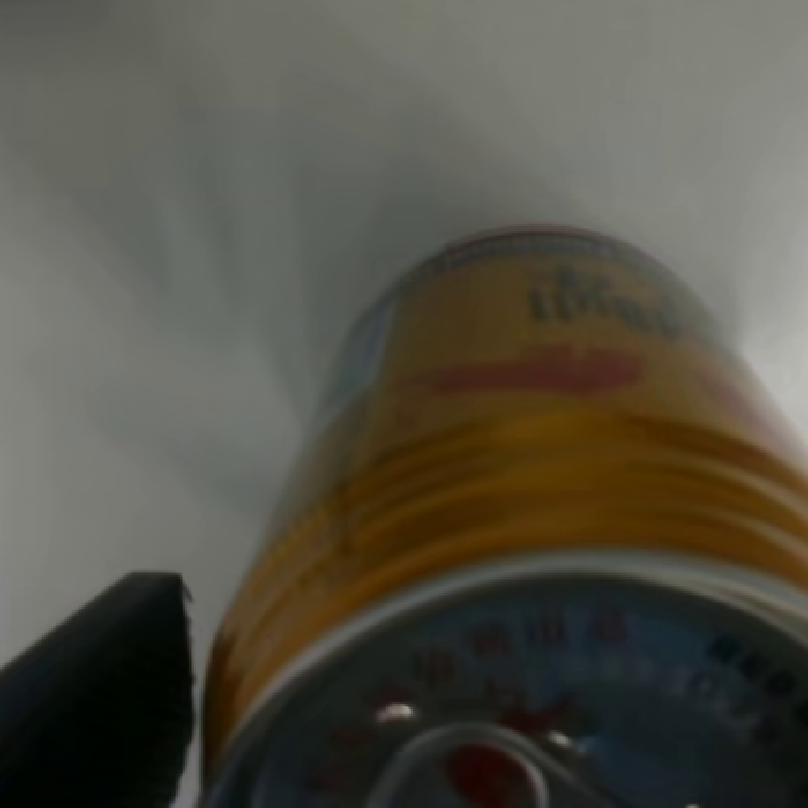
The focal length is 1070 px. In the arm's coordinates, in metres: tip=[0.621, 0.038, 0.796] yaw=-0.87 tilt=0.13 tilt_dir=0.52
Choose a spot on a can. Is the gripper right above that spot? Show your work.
Can: at (538, 406)
Where the gripper would land: (516, 498)
Error right in the picture ≈ -0.002 m
Error up in the picture ≈ 0.035 m
Picture right, in the arm's axes = (cos(yaw), sin(yaw)) = (cos(-0.87), sin(-0.87)) = (0.645, -0.764)
Picture up, in the arm's axes = (-sin(yaw), cos(yaw)) = (0.764, 0.645)
Move = error right × picture right + error up × picture up = -0.002 × (0.645, -0.764) + 0.035 × (0.764, 0.645) = (0.025, 0.024) m
Target = tip + move = (0.621, 0.038) + (0.025, 0.024) = (0.646, 0.062) m
Length of the move = √(0.025² + 0.024²) = 0.035 m
Lined up (within 0.02 m)? 0.035 ≥ 0.02, so no
